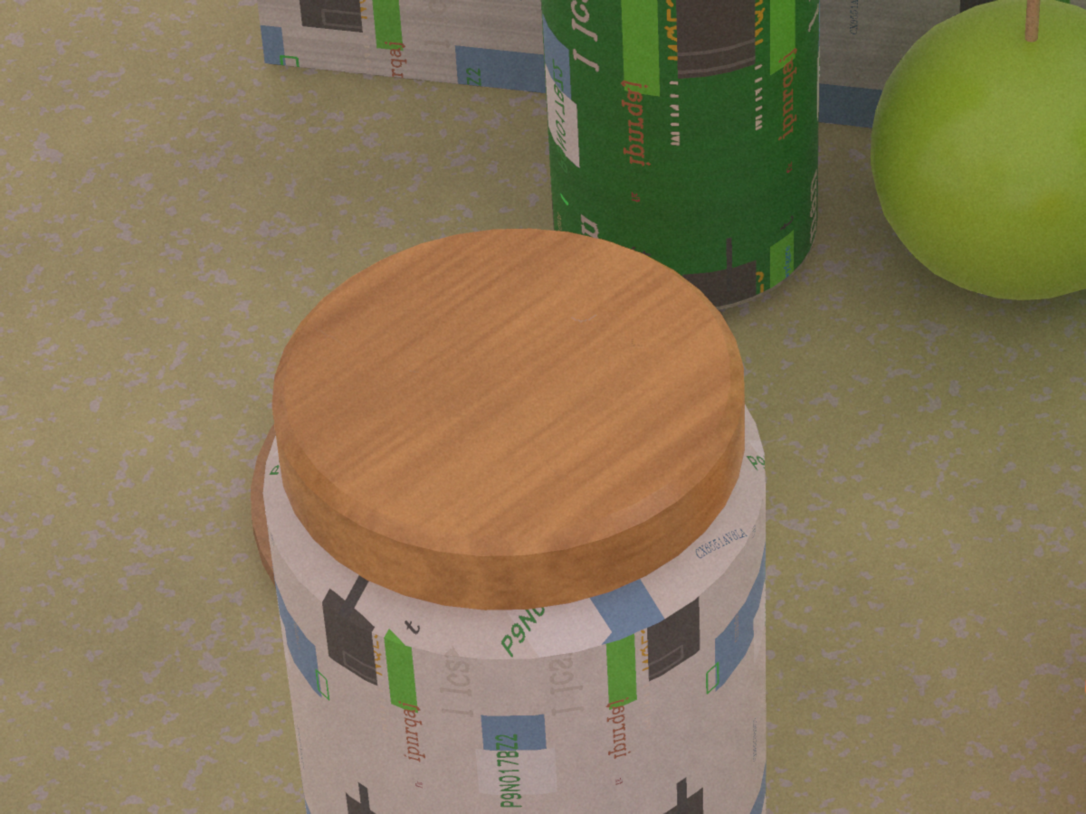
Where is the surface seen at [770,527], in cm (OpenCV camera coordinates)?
(4.2, 2.2, 68.6)

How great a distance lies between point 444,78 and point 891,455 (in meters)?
0.145

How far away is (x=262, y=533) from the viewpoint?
0.685 meters

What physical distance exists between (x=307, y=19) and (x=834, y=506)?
17.1 cm

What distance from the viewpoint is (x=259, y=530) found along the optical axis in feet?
2.250

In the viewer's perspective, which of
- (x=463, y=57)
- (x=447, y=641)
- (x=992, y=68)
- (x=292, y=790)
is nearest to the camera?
(x=447, y=641)

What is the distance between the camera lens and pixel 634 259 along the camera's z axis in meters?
0.551

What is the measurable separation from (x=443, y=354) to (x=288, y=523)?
3.4 centimetres

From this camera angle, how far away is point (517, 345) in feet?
1.767

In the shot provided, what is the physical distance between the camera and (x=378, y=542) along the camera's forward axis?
51.6 cm

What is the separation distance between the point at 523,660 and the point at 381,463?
34mm

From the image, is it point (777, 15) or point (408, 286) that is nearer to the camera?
point (408, 286)

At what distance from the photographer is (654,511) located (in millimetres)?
515

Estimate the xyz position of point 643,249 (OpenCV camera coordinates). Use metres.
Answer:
(0.020, -0.031, 0.714)

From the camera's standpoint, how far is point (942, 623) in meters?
0.667

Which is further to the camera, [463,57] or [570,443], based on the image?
[463,57]

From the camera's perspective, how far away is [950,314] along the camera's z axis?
726mm

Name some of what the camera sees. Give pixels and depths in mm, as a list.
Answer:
- jar (520, 537): 511 mm
